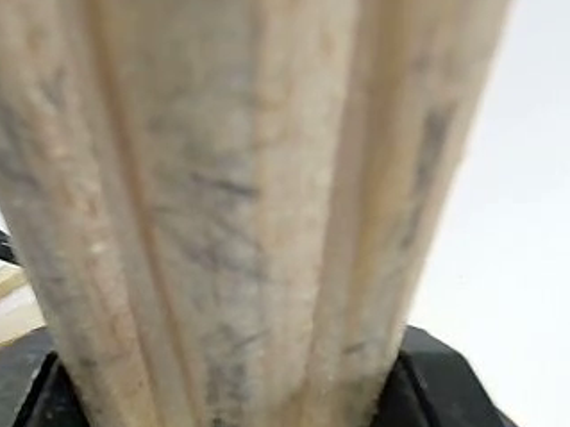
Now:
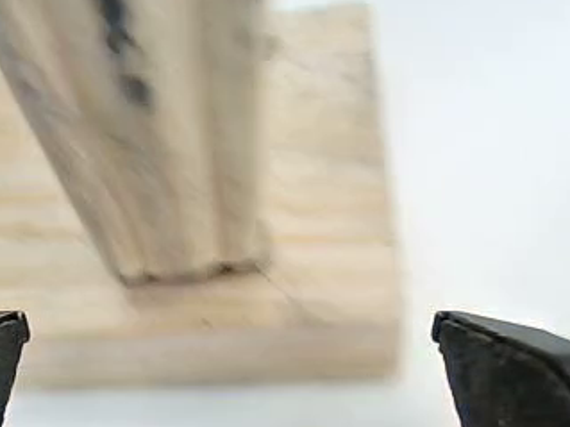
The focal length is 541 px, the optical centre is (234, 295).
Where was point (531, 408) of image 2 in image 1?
on the gripper
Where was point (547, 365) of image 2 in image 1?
on the gripper
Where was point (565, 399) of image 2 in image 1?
on the gripper
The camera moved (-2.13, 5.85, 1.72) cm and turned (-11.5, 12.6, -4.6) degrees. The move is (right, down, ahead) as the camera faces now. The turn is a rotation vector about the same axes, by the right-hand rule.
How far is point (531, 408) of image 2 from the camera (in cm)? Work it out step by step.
Same point in image 1: it moves with the camera, so can't triangulate
Depth ≈ 7.0 cm
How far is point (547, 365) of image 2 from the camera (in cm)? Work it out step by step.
Same point in image 1: it moves with the camera, so can't triangulate
Depth ≈ 6.8 cm
